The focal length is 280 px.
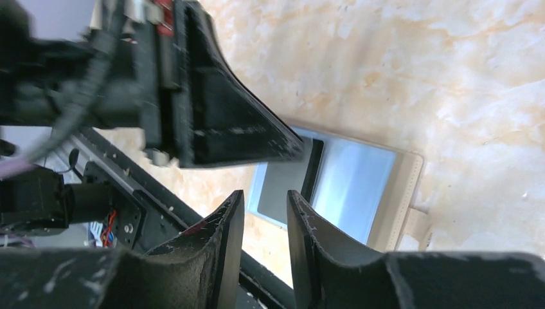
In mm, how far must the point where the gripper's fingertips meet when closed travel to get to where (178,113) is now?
72

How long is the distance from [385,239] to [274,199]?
0.107m

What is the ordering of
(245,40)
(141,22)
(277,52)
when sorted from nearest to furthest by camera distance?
(141,22) → (277,52) → (245,40)

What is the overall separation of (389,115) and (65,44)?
0.753 ft

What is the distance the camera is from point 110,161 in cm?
48.0

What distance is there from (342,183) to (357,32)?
0.444 ft

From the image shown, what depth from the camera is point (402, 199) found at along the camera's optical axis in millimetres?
220

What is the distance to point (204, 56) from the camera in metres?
0.166

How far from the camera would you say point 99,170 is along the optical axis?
474 millimetres

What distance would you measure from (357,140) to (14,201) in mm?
399

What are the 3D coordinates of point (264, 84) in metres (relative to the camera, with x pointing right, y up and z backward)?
(-0.009, 0.078, -0.302)

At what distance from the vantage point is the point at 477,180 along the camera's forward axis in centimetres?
19.3

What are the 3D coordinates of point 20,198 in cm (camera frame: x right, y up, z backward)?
(-30.8, -5.1, -33.5)

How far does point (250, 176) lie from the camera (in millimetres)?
306

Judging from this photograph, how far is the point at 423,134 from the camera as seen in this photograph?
214mm

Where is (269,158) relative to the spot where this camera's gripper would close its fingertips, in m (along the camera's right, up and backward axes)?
(0.002, 0.019, -0.046)

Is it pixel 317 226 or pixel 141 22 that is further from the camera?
pixel 141 22

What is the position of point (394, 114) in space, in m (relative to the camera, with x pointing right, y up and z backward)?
(0.100, 0.034, -0.226)

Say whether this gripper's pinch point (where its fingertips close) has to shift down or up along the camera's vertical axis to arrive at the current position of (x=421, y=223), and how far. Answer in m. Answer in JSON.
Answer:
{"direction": "down", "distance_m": 0.031}

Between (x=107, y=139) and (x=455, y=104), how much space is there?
0.513m

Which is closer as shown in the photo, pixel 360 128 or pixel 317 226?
pixel 317 226

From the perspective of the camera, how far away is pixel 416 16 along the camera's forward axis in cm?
22.1

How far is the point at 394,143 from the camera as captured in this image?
22.5 cm

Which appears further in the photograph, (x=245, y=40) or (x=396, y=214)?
(x=245, y=40)

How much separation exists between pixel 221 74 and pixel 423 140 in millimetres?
159

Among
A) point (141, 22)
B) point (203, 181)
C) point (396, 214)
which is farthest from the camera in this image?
point (203, 181)

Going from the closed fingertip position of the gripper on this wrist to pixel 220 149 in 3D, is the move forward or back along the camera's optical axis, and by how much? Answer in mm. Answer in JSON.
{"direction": "forward", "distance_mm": 36}
